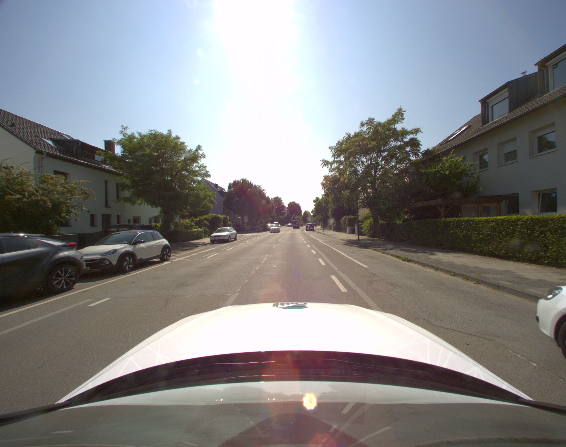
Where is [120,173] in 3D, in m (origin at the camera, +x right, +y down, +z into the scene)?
(-15.99, -4.59, 20.32)

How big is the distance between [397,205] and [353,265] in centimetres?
932

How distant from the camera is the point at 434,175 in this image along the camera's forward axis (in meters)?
13.0

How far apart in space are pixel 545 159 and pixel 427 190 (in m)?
5.06

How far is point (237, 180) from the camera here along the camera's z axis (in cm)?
5201

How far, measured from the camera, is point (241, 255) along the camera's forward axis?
10132mm

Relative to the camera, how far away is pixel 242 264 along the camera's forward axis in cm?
771

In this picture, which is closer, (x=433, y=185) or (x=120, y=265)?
(x=120, y=265)

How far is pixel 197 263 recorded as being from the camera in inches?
329

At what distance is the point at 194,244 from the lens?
57.0ft

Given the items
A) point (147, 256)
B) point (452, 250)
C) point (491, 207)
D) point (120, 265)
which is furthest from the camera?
point (491, 207)

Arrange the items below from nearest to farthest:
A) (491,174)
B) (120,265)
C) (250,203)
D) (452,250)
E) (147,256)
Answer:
1. (120,265)
2. (147,256)
3. (452,250)
4. (491,174)
5. (250,203)

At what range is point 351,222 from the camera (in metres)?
28.2

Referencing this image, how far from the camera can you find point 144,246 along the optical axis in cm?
849

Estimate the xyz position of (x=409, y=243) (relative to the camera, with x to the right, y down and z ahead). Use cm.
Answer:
(764, 129, 1315)

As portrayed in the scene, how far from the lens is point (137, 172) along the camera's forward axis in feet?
55.8

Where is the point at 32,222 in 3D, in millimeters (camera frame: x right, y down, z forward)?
(-11561, 27, 9606)

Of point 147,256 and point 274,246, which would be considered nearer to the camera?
point 147,256

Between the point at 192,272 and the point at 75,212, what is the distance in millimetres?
8171

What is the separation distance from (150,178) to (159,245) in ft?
39.1

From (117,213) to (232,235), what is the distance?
10997 mm

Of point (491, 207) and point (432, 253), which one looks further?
point (491, 207)

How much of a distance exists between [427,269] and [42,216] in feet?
51.3
